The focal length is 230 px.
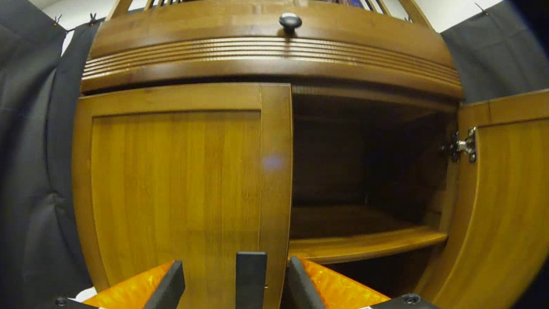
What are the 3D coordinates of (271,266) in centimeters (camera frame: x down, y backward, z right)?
(14.8, -23.2, 0.2)

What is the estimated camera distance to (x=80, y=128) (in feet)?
0.678

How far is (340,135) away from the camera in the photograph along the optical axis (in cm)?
57.0

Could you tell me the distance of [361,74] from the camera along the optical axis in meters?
0.237

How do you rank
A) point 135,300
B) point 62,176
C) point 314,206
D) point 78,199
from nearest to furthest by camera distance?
point 135,300
point 78,199
point 314,206
point 62,176

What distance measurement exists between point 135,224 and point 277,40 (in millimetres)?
302

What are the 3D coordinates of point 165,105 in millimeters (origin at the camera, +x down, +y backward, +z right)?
(-63, -220, -118)

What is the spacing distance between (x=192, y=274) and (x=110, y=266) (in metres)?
0.124

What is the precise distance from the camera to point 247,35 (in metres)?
0.230

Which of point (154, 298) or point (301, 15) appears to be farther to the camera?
point (301, 15)

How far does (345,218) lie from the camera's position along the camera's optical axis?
0.398 meters

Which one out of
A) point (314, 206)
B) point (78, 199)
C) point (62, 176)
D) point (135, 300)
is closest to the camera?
point (135, 300)

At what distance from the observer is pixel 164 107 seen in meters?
0.220

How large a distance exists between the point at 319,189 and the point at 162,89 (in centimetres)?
45.8

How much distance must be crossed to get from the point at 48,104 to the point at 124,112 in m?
0.893

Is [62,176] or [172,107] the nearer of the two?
[172,107]

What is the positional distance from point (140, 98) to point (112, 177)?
11.4 cm

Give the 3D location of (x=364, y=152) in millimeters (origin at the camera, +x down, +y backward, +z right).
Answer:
(-7, -572, 243)

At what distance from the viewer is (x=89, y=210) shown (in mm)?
207

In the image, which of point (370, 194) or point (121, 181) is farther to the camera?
point (370, 194)

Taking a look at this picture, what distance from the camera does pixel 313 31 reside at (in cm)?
23.8

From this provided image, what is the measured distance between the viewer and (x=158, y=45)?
0.221 metres

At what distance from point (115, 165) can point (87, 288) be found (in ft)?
3.255
